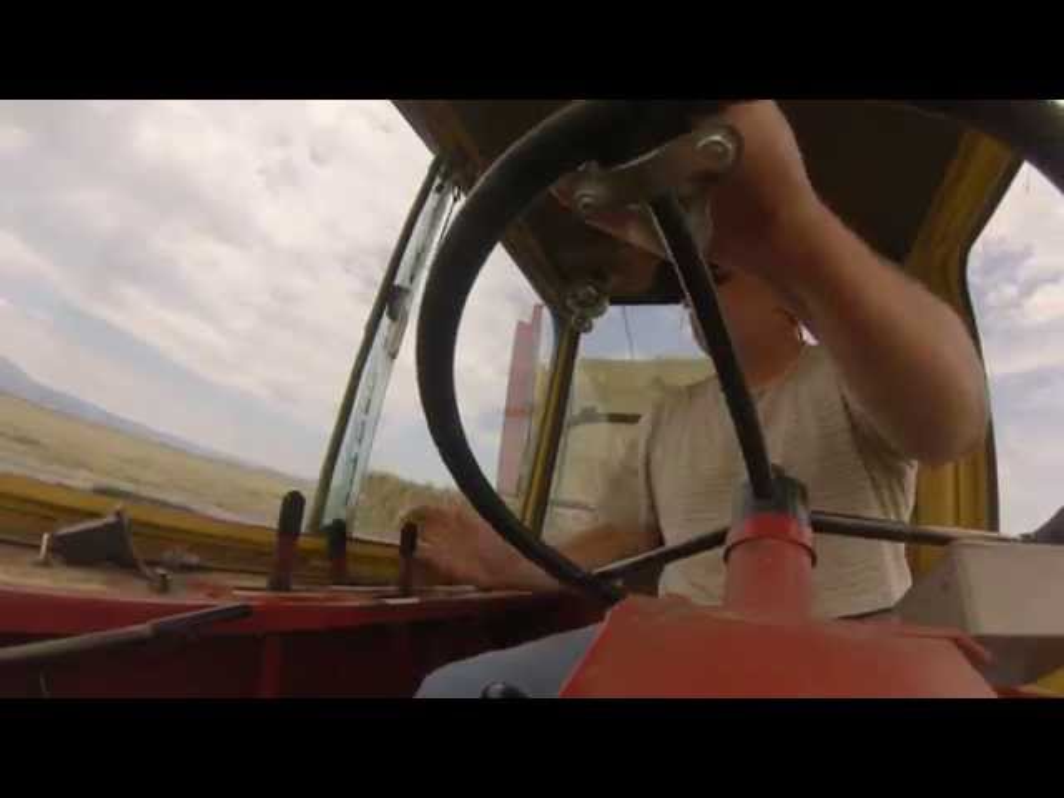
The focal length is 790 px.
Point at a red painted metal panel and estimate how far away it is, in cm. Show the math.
Location: (768, 657)
Endpoints: (589, 650), (971, 664)
Span in the image = sqrt((971 - 589)^2 + (664 - 650)^2) = 382 px
True span ≈ 24.1 cm
Distance = focal length * true span / span in the image = 790 * 24.1 / 382 = 49.8 cm
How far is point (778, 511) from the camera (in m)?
0.624
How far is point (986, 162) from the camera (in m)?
1.634
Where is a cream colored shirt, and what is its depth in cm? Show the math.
Location: (805, 449)
Endpoints: (625, 459), (911, 506)
Span in the image = sqrt((911 - 625)^2 + (506 - 459)^2) = 290 px
True span ≈ 44.8 cm
Distance = focal length * true span / span in the image = 790 * 44.8 / 290 = 122.0 cm
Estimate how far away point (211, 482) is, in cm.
122.1
